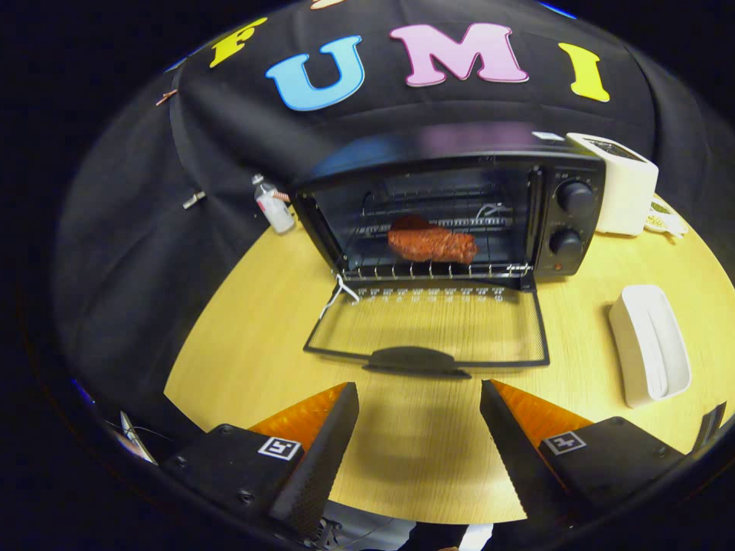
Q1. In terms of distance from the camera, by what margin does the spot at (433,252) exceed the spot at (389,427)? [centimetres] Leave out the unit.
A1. 5.7

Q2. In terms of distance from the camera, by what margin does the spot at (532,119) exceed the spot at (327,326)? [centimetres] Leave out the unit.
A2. 11.6

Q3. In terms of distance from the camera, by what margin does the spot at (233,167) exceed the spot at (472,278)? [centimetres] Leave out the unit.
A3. 47.6

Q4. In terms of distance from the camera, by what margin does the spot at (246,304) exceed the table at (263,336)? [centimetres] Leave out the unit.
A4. 9.2

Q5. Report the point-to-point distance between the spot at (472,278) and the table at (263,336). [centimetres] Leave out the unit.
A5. 33.4

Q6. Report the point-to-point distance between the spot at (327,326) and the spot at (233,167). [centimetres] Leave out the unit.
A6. 81.5

